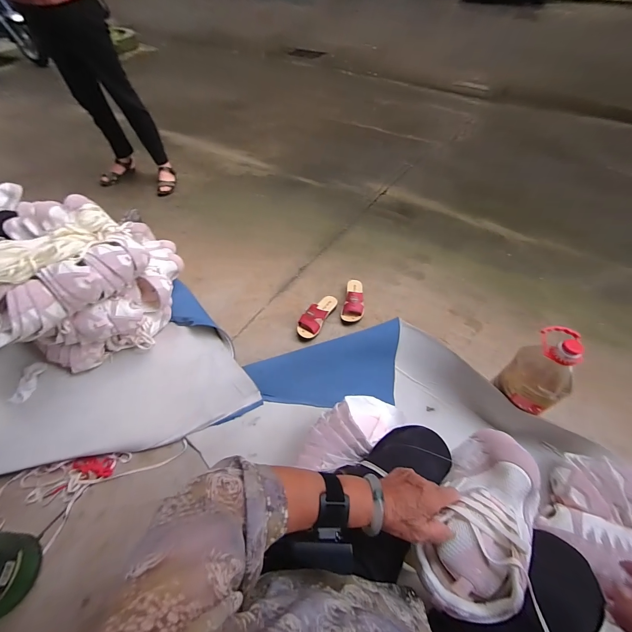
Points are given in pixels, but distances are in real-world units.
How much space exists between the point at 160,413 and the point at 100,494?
0.255 meters

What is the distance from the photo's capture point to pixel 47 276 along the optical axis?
82.2cm

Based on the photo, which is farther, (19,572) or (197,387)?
(197,387)

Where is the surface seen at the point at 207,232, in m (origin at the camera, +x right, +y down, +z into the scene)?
(-0.570, -0.439, 1.612)

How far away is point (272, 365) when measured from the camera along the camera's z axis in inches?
42.99

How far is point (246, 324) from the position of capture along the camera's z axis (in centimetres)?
120.3

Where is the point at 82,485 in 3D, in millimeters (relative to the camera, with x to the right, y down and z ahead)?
(-642, 466, 843)

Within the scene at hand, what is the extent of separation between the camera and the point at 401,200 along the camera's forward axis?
1966mm

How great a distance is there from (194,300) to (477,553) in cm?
110.7

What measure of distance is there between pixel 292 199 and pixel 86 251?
125.3 cm

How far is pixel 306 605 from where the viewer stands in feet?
0.830

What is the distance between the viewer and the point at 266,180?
206.0 centimetres

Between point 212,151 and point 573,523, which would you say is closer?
point 573,523

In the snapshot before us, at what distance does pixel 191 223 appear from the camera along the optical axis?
1.644 m

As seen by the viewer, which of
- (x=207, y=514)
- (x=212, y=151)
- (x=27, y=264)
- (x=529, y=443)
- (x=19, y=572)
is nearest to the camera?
(x=207, y=514)

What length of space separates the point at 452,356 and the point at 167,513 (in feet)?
3.066

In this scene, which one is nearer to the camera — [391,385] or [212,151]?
[391,385]

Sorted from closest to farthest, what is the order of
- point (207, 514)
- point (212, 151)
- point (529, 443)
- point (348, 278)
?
point (207, 514) → point (529, 443) → point (348, 278) → point (212, 151)

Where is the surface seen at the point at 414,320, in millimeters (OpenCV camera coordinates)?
(413, 20, 1289)

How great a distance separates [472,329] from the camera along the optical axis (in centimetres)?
125.7

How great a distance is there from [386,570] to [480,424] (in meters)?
0.649

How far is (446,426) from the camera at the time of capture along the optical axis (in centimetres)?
97.8

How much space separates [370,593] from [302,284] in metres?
1.123
